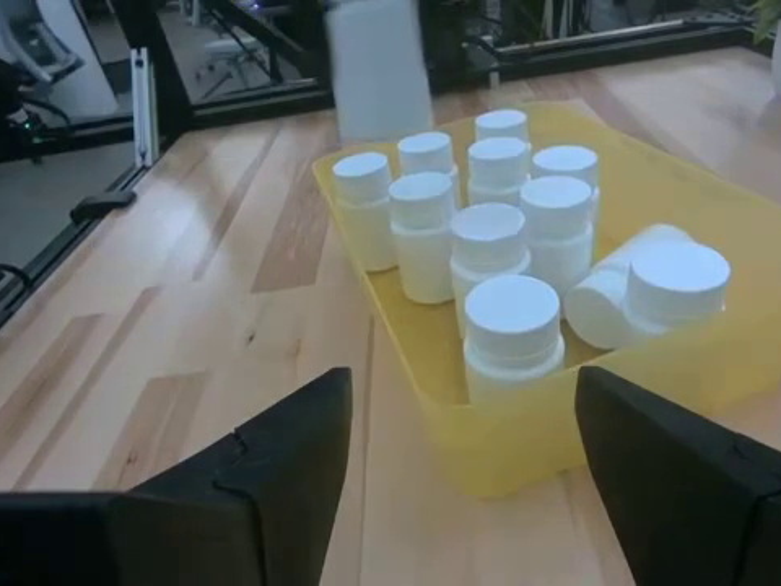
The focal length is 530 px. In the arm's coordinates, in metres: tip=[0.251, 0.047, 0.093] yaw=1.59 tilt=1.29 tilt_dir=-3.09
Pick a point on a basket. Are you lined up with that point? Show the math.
Basket: at (545, 448)
Spot straight below the gripper: below the image
Error right in the image ≈ 0.029 m
Error up in the image ≈ 0.051 m
Image right, in the arm's axes = (cos(yaw), sin(yaw)) = (cos(1.59), sin(1.59)) = (-0.019, 1.000)
Image up, in the arm's axes = (-sin(yaw), cos(yaw)) = (-1.000, -0.019)
Move = error right × image right + error up × image up = 0.029 × (-0.019, 1.000) + 0.051 × (-1.000, -0.019) = (-0.052, 0.028) m
Target = tip + move = (0.251, 0.047) + (-0.052, 0.028) = (0.199, 0.075) m
Length of the move = √((-0.052)² + 0.028²) = 0.059 m
Lined up (within 0.02 m)? 0.059 ≥ 0.02, so no
